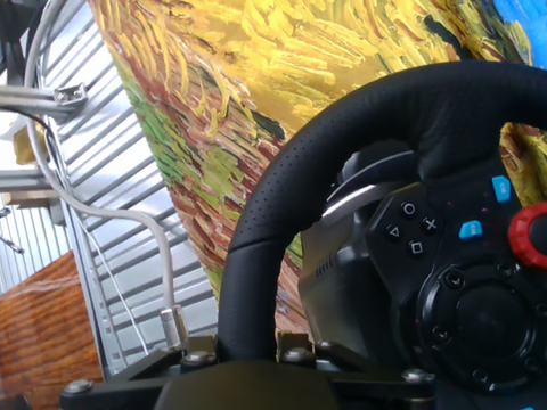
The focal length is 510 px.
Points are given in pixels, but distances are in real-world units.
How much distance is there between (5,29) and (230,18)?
57.9cm

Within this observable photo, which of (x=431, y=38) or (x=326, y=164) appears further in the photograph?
(x=431, y=38)

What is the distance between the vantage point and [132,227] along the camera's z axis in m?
0.73

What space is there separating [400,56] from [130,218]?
0.44 meters

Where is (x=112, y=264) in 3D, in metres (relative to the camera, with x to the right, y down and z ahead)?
(-0.242, 0.090, 0.769)

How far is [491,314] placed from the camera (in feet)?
0.84

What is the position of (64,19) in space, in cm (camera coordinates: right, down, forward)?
(-32.8, -29.0, 79.9)

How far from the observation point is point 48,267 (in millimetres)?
1013

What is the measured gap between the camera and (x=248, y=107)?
57.2cm

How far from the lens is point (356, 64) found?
0.48 metres

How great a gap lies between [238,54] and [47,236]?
63.9cm

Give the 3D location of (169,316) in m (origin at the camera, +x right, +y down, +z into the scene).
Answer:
(-0.124, 0.132, 0.611)

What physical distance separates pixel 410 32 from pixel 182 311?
0.43 metres

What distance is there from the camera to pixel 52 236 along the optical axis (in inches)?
39.11

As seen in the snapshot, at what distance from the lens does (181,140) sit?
2.127 ft

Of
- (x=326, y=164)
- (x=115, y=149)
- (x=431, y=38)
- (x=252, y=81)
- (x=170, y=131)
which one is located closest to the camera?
(x=326, y=164)

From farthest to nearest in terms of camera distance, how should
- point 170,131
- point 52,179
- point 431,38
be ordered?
point 52,179
point 170,131
point 431,38

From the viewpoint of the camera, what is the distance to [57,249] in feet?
3.24

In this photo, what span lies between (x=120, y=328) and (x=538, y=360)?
2.083 feet

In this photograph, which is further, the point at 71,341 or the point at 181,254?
the point at 71,341

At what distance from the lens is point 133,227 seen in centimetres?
72.6

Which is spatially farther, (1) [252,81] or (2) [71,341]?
(2) [71,341]

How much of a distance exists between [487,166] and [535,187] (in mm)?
162
